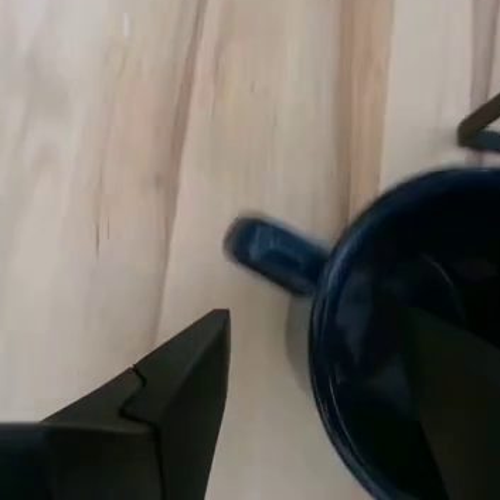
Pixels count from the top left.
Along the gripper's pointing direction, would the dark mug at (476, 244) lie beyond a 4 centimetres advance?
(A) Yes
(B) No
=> A
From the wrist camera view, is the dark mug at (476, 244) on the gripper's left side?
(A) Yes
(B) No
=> B
